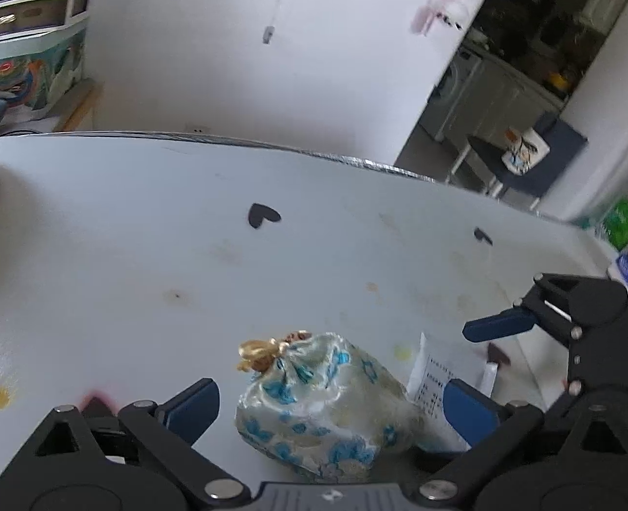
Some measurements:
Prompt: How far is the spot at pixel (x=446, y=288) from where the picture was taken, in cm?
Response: 30.3 cm

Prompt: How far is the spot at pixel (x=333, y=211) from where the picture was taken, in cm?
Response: 32.5 cm

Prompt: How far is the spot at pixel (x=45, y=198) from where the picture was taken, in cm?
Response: 23.1 cm

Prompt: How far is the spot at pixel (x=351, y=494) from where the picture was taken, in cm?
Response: 5.5 cm

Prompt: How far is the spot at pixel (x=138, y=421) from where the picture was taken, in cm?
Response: 8.0 cm

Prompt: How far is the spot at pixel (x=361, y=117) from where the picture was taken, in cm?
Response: 120.1 cm

